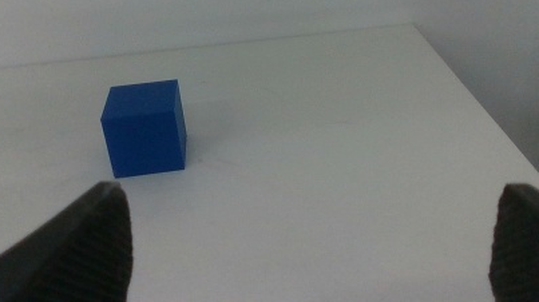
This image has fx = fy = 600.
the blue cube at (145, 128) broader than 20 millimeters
Yes

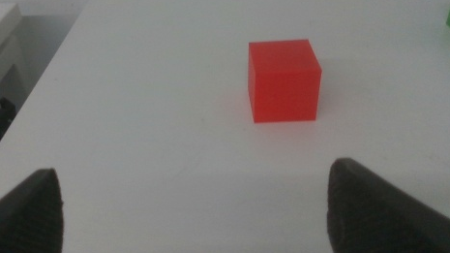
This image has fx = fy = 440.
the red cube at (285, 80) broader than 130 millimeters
No

